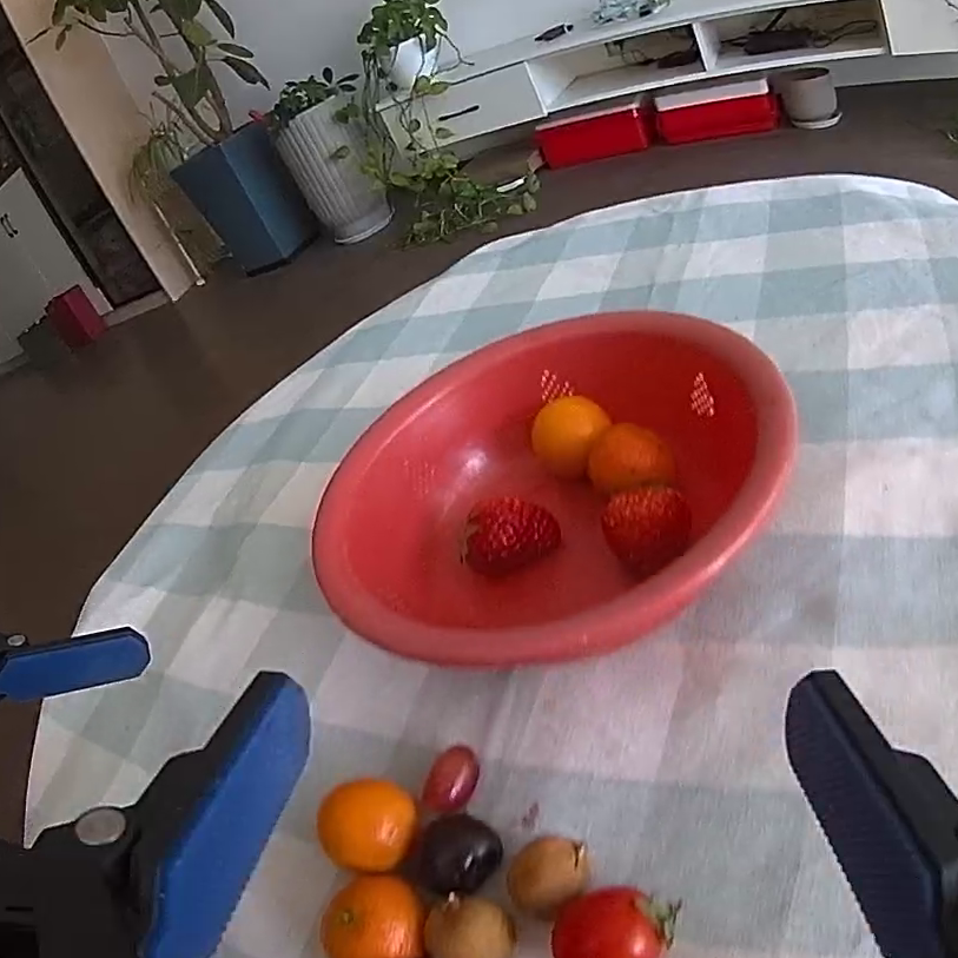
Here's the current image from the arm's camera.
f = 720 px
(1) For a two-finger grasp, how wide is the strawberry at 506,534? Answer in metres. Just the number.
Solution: 0.042
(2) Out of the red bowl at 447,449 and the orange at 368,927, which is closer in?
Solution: orange
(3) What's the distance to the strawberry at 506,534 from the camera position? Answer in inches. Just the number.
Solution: 11.7
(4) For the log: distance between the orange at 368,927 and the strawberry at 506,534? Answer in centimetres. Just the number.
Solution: 16.4
